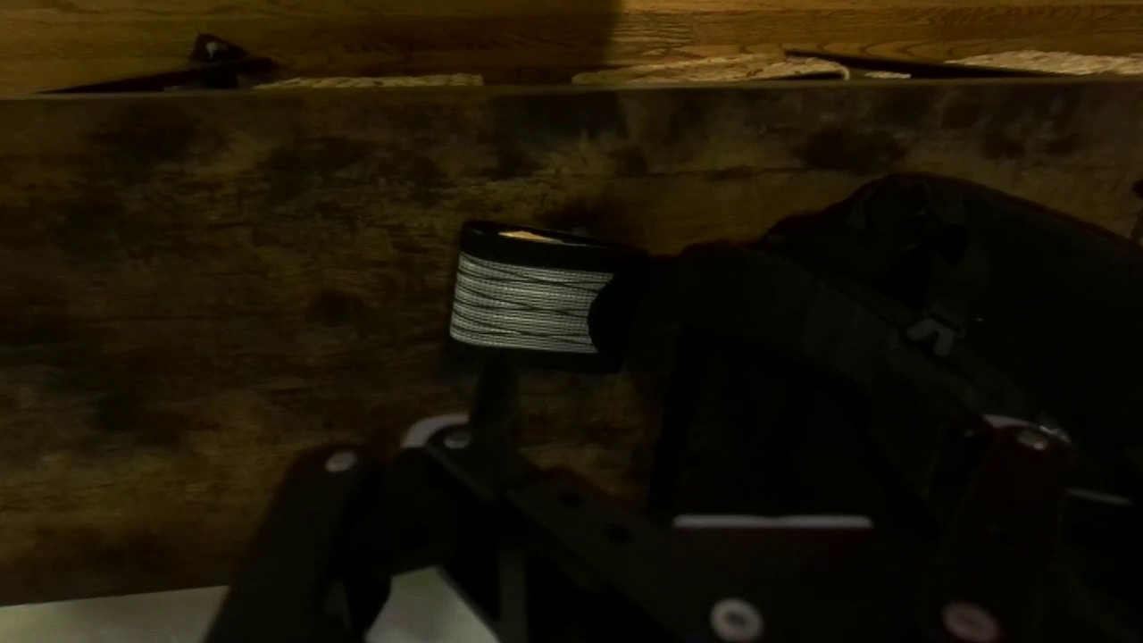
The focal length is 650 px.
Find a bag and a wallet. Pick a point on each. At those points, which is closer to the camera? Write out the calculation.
Bag: at (928, 259), depth ≈ 33.3 cm
Wallet: at (532, 307), depth ≈ 42.5 cm
Compare the depths: 33.3 < 42.5
Closer: bag
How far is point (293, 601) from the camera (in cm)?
7.9
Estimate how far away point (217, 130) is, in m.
0.372
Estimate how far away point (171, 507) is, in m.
0.465
